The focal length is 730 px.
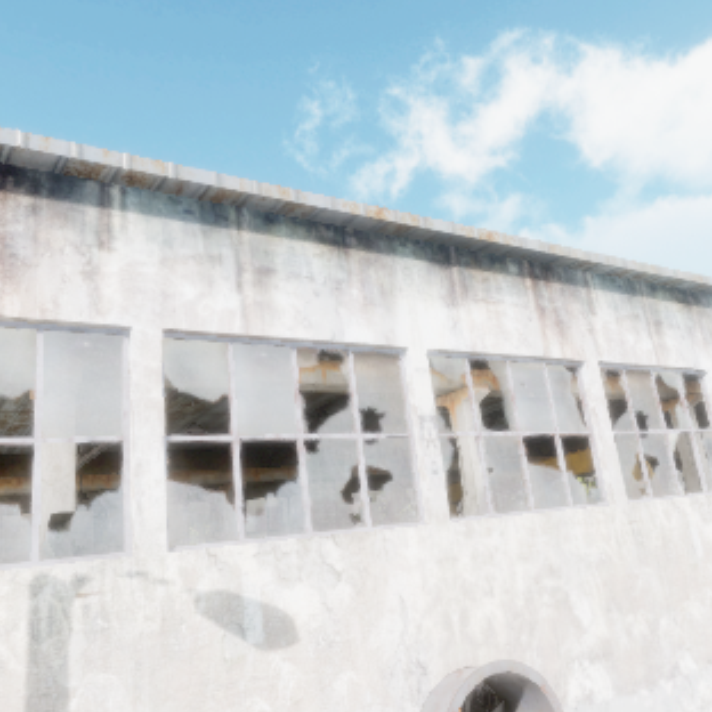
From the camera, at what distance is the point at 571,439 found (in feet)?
127

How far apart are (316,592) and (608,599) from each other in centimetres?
541

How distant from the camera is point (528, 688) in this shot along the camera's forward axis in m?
9.91

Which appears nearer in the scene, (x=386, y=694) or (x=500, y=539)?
(x=386, y=694)

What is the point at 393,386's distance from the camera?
1445 cm

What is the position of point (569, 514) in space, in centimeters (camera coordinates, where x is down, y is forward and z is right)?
(261, 1191, 357)

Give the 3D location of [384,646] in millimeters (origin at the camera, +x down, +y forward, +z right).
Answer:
(3704, 9491, 411)

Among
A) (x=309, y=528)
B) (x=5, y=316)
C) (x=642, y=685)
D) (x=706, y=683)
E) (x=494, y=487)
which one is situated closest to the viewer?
(x=5, y=316)

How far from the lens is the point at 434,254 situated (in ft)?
39.4

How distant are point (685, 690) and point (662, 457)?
28418 mm

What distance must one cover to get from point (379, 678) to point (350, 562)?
145cm

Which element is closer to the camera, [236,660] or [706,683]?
[236,660]

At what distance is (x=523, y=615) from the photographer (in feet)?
35.5

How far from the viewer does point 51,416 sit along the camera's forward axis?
36.2 feet

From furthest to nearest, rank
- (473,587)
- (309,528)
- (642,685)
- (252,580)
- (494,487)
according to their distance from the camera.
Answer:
(494,487), (642,685), (473,587), (309,528), (252,580)

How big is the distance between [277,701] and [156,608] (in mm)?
1789

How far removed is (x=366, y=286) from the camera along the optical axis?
36.3 feet

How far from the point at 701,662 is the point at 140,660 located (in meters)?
9.75

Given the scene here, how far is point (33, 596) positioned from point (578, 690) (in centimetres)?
779

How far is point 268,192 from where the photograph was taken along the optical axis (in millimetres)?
10057

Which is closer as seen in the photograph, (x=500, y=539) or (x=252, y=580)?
(x=252, y=580)

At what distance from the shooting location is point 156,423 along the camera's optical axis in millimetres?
8799

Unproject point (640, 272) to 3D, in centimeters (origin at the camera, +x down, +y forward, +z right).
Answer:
(-172, 1449, 588)
